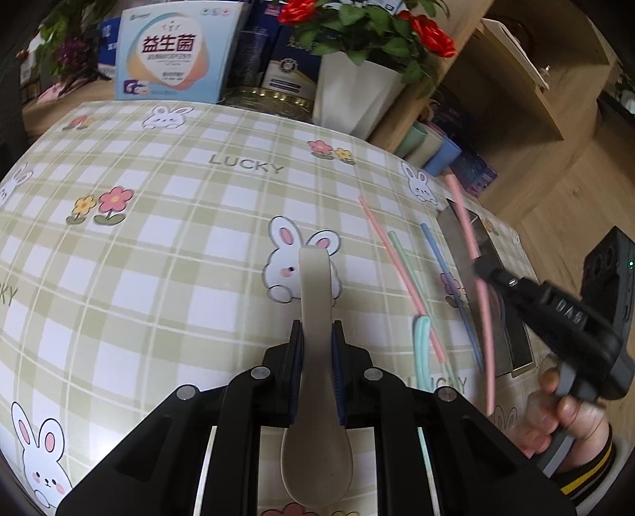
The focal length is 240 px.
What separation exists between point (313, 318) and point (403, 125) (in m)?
0.41

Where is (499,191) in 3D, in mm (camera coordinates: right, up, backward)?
(542, 212, -546)

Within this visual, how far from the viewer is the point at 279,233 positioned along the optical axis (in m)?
0.23

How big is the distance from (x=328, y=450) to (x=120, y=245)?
211 millimetres

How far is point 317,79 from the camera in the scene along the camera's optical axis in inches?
20.13

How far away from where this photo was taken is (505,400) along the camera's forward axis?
0.21 meters

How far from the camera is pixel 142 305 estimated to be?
0.14 m

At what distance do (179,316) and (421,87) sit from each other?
0.42m

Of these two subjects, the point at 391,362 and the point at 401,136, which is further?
the point at 401,136

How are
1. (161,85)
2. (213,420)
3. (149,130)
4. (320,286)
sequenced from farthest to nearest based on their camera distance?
1. (161,85)
2. (149,130)
3. (320,286)
4. (213,420)

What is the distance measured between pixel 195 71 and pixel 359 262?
0.48 metres

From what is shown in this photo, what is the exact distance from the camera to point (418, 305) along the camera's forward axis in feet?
0.79

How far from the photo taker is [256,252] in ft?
0.68

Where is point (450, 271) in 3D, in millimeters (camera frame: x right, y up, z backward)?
(187, -10, -303)

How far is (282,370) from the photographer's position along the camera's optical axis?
82 millimetres

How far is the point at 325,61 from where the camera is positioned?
31.2 centimetres

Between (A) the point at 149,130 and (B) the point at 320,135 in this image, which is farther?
(B) the point at 320,135
